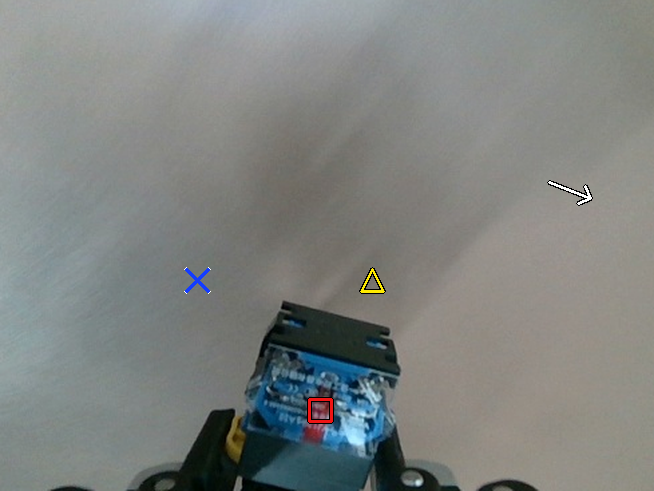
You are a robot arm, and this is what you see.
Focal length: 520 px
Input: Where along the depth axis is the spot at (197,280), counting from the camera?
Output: 20.0 cm
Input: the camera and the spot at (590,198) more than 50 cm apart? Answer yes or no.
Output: no
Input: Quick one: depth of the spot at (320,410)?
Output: 12.4 cm
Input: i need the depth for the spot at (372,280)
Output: 20.9 cm
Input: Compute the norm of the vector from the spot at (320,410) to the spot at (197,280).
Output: 9.4 cm
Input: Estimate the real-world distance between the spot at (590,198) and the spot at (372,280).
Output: 9.4 cm
